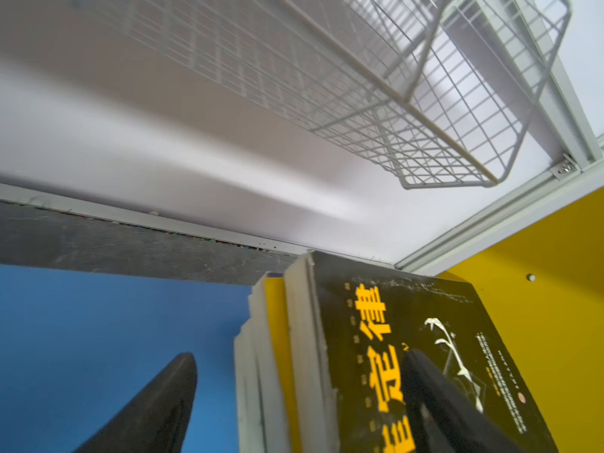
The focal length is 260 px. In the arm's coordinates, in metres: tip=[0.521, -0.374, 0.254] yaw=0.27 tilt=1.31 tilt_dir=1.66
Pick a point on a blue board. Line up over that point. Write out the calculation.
Blue board: at (46, 343)
Spot straight below the gripper: (207, 416)
Error right in the image ≈ -0.086 m
Error up in the image ≈ 0.020 m
Image right, in the arm's axes = (cos(yaw), sin(yaw)) = (cos(0.27), sin(0.27)) = (0.964, 0.267)
Image up, in the arm's axes = (-sin(yaw), cos(yaw)) = (-0.267, 0.964)
Move = error right × image right + error up × image up = -0.086 × (0.964, 0.267) + 0.020 × (-0.267, 0.964) = (-0.088, -0.004) m
Goal = tip + move = (0.521, -0.374) + (-0.088, -0.004) = (0.433, -0.378) m
Length of the move = √((-0.088)² + (-0.004)²) = 0.088 m
Lined up before the move (within 0.02 m)? 0.088 ≥ 0.02, so no
